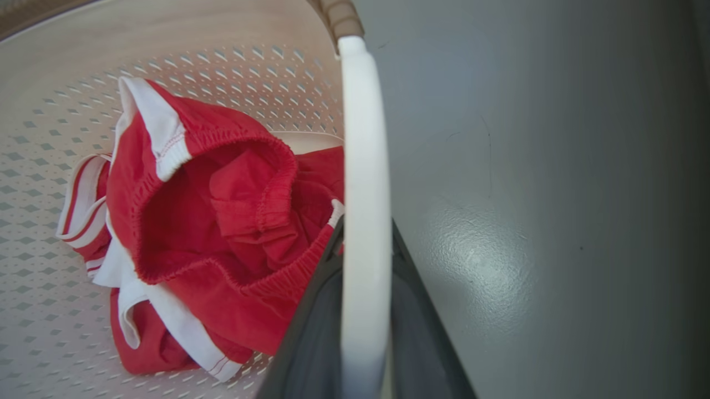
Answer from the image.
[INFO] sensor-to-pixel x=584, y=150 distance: 8 inches.
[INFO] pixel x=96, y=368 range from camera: 7 inches.
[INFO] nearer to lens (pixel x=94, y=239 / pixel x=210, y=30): Pixel x=210, y=30.
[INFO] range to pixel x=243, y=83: 7 inches.
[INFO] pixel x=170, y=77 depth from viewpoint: 7 inches.
